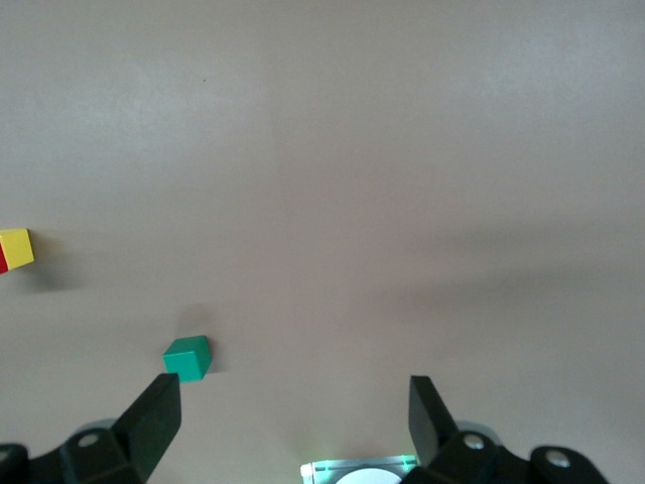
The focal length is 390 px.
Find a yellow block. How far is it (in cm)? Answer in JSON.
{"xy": [16, 246], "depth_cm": 53.8}
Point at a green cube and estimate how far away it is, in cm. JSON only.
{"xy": [186, 358], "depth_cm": 55.6}
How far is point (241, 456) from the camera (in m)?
0.656
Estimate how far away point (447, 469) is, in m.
0.094
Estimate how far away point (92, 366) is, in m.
0.613
